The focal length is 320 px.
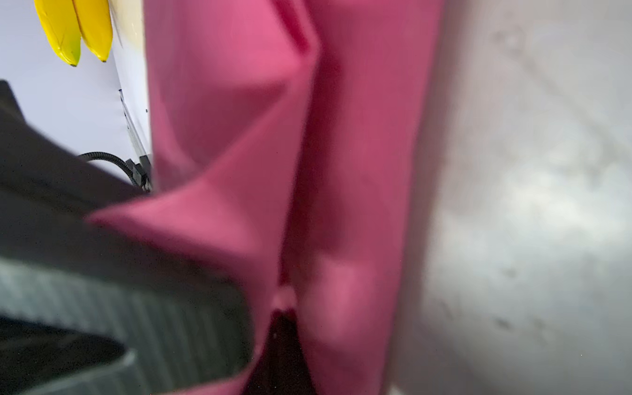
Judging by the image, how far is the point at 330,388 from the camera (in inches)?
3.01

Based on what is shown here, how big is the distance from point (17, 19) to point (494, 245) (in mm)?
626

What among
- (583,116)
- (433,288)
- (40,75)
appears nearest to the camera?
(583,116)

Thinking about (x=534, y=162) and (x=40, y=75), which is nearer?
(x=534, y=162)

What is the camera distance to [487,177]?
43 mm

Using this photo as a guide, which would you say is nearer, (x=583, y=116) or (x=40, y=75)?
(x=583, y=116)

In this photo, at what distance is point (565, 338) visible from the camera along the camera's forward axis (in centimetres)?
4.3

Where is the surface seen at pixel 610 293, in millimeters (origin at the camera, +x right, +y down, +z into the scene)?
(29, 9, 38)

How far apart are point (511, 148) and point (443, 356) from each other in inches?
1.45

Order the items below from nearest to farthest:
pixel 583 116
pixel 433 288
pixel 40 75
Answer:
pixel 583 116
pixel 433 288
pixel 40 75

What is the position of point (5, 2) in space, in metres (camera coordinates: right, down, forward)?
(-0.442, -0.259, 0.367)

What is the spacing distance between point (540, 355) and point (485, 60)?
3.5cm

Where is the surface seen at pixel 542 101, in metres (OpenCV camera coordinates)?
(0.023, -0.010, 0.035)

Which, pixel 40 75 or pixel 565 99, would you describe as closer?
pixel 565 99

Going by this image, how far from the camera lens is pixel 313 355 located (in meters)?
0.076

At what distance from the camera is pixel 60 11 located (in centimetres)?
27.6

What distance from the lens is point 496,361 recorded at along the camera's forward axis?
0.052m

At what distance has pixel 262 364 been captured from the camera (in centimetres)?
7.9

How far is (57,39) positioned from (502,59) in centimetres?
39.4

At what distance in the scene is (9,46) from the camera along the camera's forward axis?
398 millimetres

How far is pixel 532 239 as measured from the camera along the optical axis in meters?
0.042
